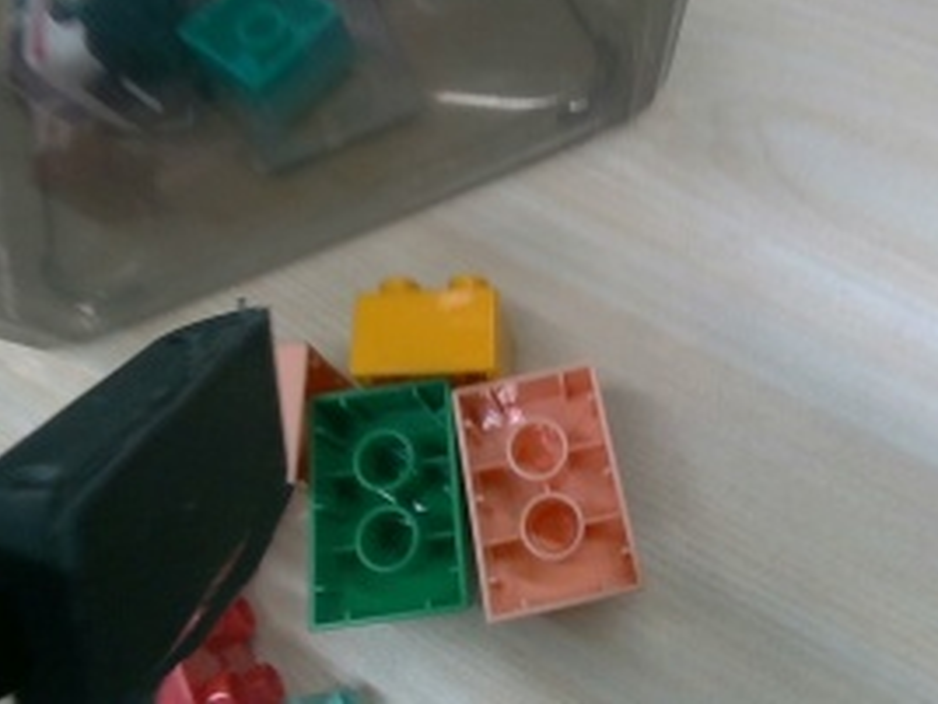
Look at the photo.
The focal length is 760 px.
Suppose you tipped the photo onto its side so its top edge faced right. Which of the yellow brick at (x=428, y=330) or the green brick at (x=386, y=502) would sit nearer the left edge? the green brick
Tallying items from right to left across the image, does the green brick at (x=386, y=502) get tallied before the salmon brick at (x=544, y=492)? no
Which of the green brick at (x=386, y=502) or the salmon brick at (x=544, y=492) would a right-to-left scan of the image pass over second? the green brick
